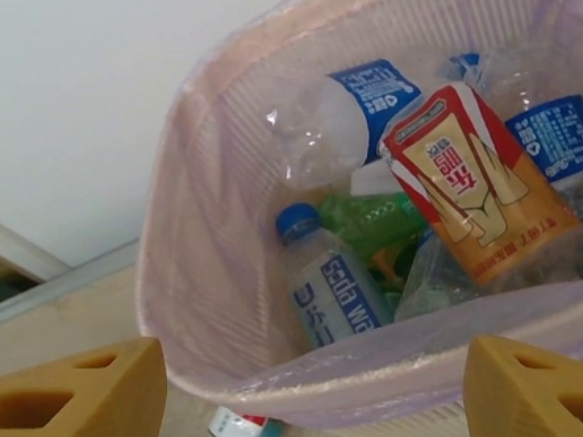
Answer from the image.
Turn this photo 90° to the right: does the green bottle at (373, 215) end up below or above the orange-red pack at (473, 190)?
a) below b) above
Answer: b) above
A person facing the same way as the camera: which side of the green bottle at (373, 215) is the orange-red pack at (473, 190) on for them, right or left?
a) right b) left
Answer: a) right
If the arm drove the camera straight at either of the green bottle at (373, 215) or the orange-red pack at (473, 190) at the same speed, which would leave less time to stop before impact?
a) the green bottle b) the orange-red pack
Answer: b) the orange-red pack
